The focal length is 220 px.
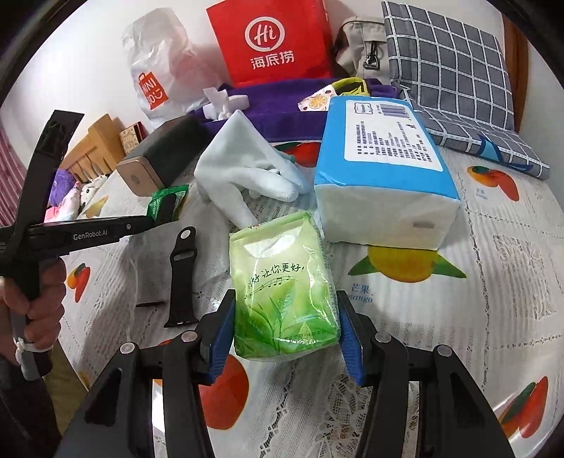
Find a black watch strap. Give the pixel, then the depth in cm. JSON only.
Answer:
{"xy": [182, 278], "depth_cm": 15.6}

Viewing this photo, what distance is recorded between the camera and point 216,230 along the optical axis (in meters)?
0.19

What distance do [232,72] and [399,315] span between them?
539 millimetres

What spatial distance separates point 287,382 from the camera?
105 mm

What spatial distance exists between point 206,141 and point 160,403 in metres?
0.34

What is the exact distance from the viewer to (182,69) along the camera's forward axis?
12.82 inches

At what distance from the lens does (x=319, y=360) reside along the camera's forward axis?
110mm

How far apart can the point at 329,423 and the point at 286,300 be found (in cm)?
7.6

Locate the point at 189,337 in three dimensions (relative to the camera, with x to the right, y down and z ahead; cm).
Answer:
(-3.6, 3.7, 7.0)

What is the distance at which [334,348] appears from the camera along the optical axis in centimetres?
11.3

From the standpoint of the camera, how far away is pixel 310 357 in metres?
0.11

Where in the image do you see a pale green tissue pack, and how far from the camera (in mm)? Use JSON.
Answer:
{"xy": [282, 282], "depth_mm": 102}

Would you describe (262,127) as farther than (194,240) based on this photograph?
Yes

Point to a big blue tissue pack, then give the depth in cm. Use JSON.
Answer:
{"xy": [380, 169], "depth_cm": 11.1}

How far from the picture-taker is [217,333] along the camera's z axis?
0.07m

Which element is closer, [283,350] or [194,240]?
[283,350]

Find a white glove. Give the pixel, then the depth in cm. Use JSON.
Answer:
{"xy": [243, 165], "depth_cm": 19.3}

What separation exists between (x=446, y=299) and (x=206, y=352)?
14.0cm

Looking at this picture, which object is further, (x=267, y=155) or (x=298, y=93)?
(x=298, y=93)

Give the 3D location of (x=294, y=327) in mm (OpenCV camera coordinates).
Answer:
(3, 39, 93)

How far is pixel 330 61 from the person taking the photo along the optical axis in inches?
12.67
